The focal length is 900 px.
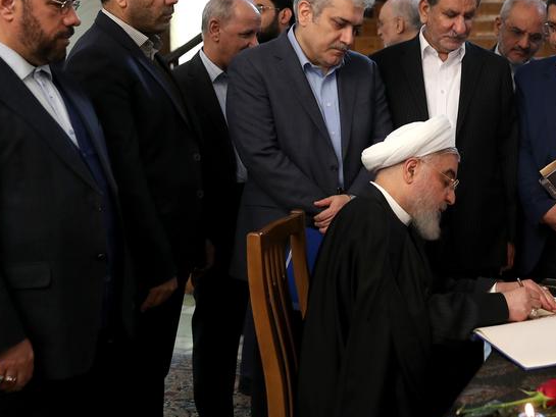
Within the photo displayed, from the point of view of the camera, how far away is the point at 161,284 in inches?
111

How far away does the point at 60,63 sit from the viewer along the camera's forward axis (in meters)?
3.23

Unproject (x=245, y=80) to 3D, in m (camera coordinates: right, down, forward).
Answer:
(-0.12, -0.47, 3.31)

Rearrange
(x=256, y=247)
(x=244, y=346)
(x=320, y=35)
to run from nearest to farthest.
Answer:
(x=256, y=247), (x=320, y=35), (x=244, y=346)

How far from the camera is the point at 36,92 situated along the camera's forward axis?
234 centimetres

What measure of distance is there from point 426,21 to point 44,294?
2.02m

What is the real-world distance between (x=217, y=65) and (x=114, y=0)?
1.08 m

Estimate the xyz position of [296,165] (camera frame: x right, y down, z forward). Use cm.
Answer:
(7, -16, 325)

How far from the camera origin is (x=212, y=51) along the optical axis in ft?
13.1

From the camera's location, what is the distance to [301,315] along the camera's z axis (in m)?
2.85

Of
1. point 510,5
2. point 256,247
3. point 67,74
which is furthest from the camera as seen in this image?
point 510,5

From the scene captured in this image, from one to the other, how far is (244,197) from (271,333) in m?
1.23

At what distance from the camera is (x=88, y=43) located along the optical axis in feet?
9.34

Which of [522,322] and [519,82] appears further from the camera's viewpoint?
[519,82]

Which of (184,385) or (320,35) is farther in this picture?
(184,385)

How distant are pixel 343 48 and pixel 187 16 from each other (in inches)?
281

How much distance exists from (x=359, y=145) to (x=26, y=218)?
1.46m

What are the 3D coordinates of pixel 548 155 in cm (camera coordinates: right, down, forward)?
(107, -21, 353)

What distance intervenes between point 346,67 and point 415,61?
13.3 inches

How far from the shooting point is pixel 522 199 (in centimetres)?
356

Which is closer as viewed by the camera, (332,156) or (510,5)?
(332,156)

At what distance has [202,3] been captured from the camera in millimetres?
10030

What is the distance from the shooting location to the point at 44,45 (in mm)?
2311
